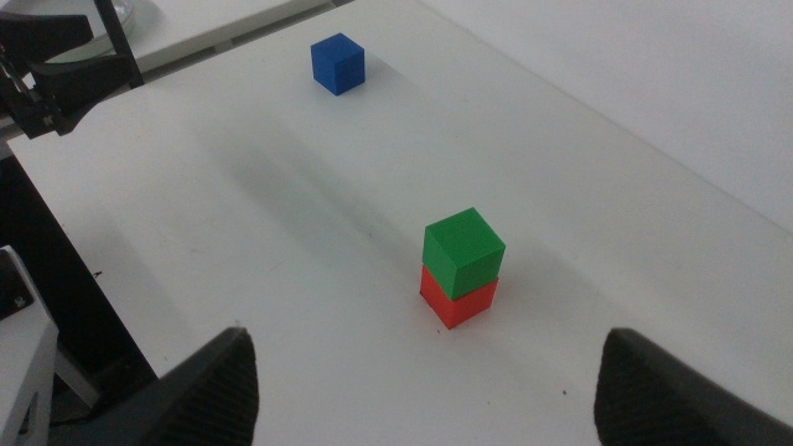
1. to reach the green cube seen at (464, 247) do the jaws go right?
yes
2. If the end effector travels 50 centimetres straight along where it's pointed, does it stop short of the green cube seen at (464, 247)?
no
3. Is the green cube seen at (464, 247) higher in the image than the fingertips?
yes
